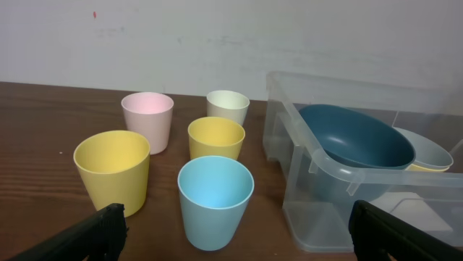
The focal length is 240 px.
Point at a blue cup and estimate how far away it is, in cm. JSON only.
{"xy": [215, 180], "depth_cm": 27.7}
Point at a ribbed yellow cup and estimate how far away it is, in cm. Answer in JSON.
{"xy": [111, 155], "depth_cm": 29.3}
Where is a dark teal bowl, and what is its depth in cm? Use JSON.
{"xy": [359, 141], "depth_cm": 40.1}
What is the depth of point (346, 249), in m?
0.273
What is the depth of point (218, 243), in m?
0.248
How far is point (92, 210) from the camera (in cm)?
28.0
